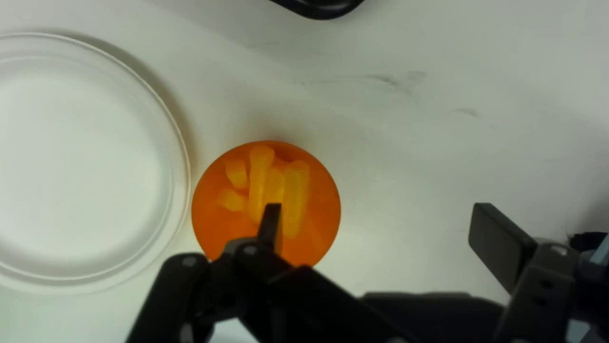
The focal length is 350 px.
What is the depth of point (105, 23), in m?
0.228
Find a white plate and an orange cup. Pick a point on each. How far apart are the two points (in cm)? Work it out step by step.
White plate: at (72, 157), depth ~ 24.3 cm
Orange cup: at (323, 205), depth ~ 20.5 cm
Difference across the image ~ 17.6 cm
Depth difference = 24.3 - 20.5 = 3.8 cm
Straight-line distance = sqrt(difference across the image**2 + depth difference**2) = sqrt(17.6**2 + 3.8**2) = 18.0 cm
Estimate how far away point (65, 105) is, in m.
0.235
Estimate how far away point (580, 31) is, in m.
0.259
